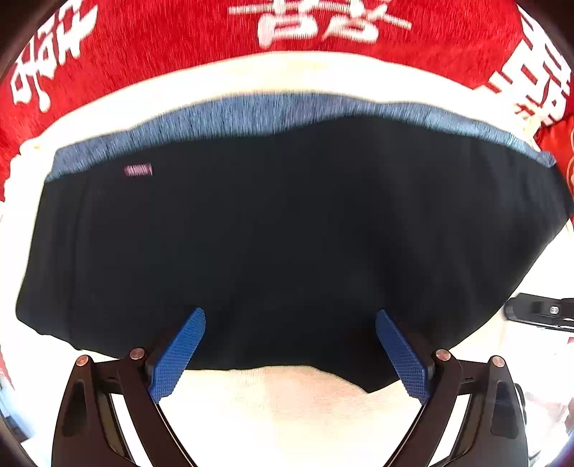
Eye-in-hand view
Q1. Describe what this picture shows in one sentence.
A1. A two-fingered gripper with blue pads is over a black piece of clothing with a blue-grey band, which lies on a pale surface with red material bearing white characters behind it.

Q2. What distance is the spot at column 294, row 402 from the camera at? Measure in centimetres. No need to be exact. Return JSON.
A2. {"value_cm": 11}

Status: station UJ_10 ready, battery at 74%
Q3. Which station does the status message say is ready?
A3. The station that is ready is UJ_10.

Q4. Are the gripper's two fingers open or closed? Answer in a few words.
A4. Open, spread apart

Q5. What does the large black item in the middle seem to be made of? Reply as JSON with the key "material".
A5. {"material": "fabric"}

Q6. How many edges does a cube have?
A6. A cube has 12 edges.

